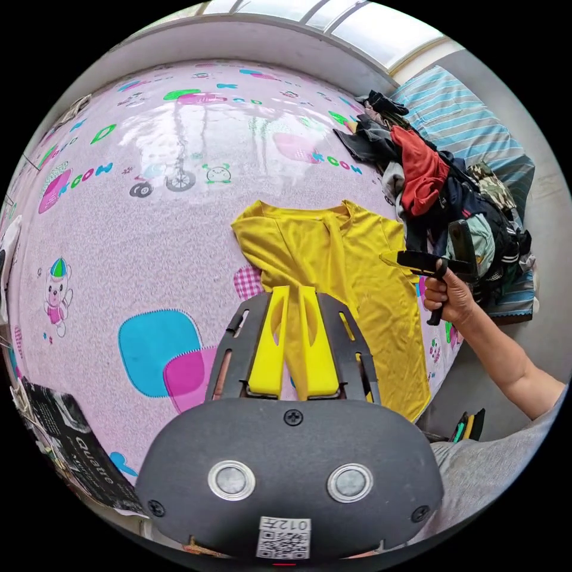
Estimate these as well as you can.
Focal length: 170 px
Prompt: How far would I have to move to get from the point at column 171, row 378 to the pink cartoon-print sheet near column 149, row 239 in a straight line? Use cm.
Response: 20.3 centimetres

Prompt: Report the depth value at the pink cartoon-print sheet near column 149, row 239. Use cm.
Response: Roughly 19.1 centimetres from the viewpoint.

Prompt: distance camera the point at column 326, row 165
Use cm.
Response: Depth: 36.2 centimetres.

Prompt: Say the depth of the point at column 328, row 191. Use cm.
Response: Somewhere near 34.1 centimetres.

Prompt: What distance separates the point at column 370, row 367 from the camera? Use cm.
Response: Depth: 6.8 centimetres.

